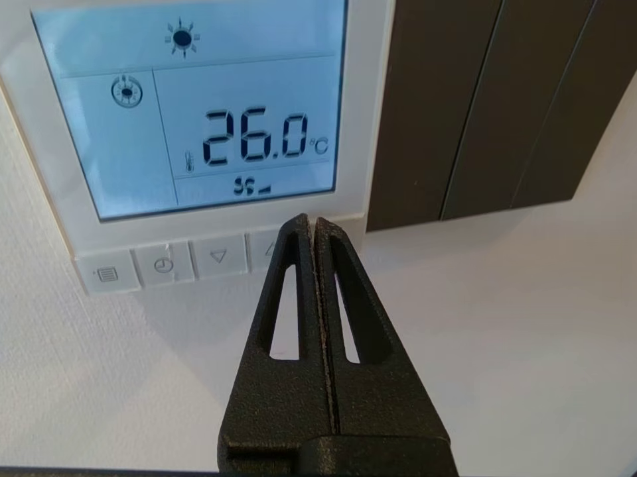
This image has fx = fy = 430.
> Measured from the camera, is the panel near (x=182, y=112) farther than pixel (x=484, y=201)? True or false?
False
